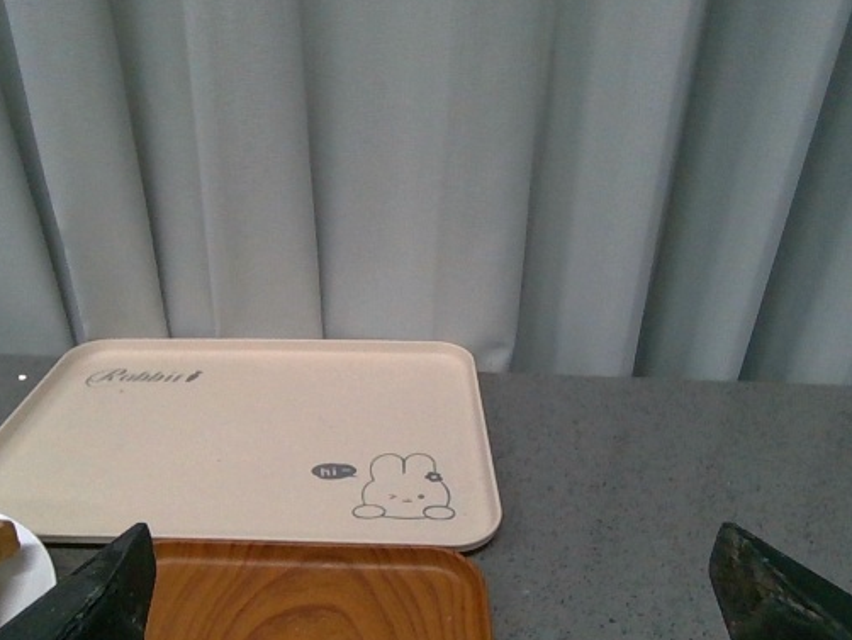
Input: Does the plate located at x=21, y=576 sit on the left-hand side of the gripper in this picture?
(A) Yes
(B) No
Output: (A)
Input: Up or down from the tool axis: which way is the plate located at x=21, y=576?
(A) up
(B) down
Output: (B)
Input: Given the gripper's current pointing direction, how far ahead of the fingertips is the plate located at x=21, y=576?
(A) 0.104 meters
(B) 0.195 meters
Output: (B)
